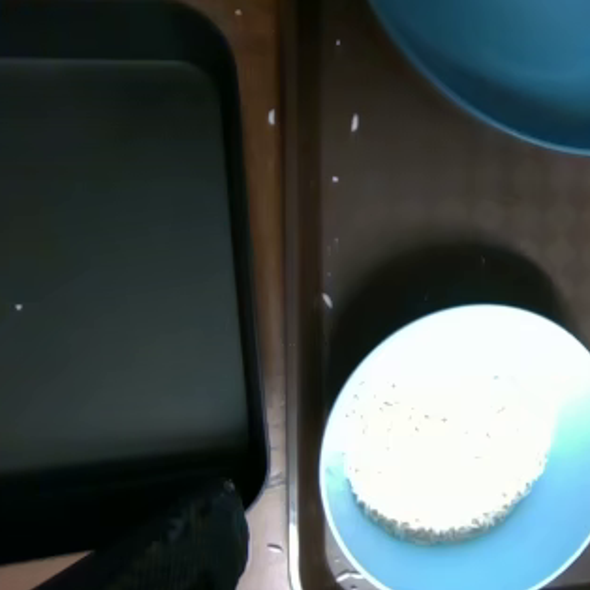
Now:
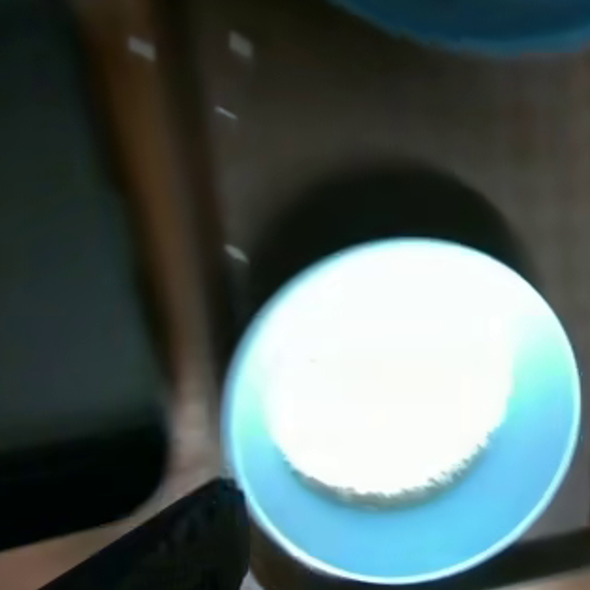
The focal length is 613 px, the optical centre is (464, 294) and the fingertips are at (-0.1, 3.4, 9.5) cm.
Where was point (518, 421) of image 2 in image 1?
[556, 473]
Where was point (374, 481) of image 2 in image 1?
[429, 520]
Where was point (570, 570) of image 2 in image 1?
out of view
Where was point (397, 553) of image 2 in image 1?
[447, 584]
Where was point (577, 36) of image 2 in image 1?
out of view
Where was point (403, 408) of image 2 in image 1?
[457, 453]
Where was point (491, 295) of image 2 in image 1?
[547, 357]
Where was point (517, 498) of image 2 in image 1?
[556, 543]
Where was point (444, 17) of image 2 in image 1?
[534, 121]
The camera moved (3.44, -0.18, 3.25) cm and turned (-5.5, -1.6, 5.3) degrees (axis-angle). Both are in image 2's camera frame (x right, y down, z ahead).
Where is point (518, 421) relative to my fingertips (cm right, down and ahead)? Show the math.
Match in image 1: (556, 473)
Lens distortion: small
Corrected for the turn = (556, 473) rotated by (5.5, 1.6, -5.3) degrees = (585, 402)
Parallax in x = 585 − 518 = 67 px
Pixels from centre = 585 − 464 = 121 px
Depth = (focal length × move right − pixels from centre × move ahead) / parallax = (613 × 3.44 − 121 × 3.25) / 67 = (2108.72 − 393.25) / 67 = 1715.47 / 67 = 25.6 cm
Right of the camera = (x − centre x) × depth / focal length = (518 − 464) × 25.6 / 613 = 2.3 cm
Down from the camera = (y − centre y) × depth / focal length = (421 − 294) × 25.6 / 613 = 5.3 cm
From the fingertips = (right, down, depth) − fingertips = (2.3, 5.3, 25.6) − (-0.1, 3.4, 9.5) = (2.4, 1.9, 16.1) cm
Is that point where the fingertips would close? no
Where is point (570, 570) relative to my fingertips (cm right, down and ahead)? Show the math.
Match in image 1: out of view, so can't triangulate
Depth by eye ≈ 27.2 cm
Right of the camera = (x − centre x) × depth / focal length = (570 − 464) × 27.2 / 613 = 4.7 cm
Down from the camera = (y − centre y) × depth / focal length = (570 − 294) × 27.2 / 613 = 12.2 cm
From the fingertips = (right, down, depth) − fingertips = (4.7, 12.2, 27.2) − (-0.1, 3.4, 9.5) = (4.8, 8.8, 17.7) cm
Is that point where the fingertips would close? no
